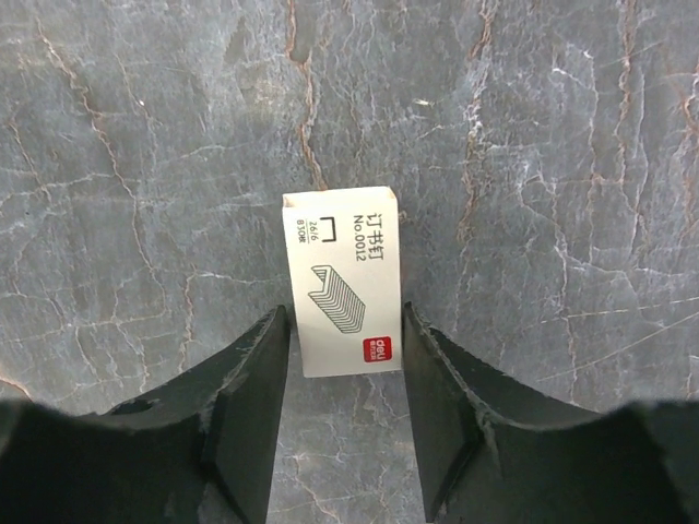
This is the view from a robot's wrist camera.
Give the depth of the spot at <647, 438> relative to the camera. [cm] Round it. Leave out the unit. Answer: 3
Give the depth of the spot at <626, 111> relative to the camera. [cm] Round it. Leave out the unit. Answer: 13
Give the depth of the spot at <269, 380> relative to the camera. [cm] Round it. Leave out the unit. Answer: 11
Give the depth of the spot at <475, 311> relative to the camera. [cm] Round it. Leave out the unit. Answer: 16
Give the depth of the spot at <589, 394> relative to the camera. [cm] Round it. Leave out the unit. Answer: 17
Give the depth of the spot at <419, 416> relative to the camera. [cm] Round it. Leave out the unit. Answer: 10
